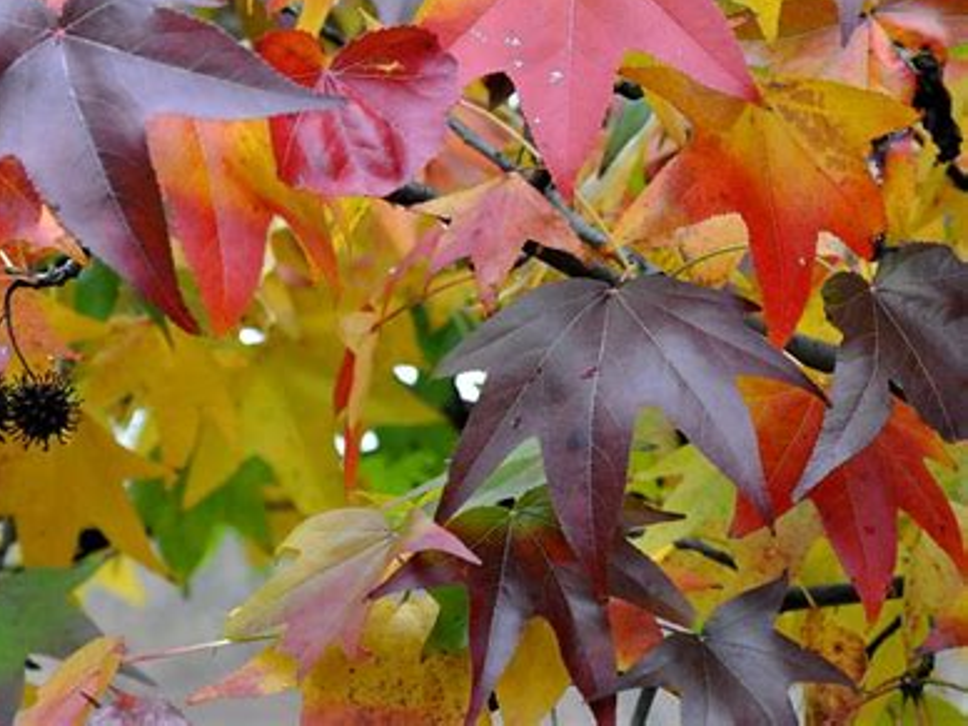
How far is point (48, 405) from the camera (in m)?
1.474
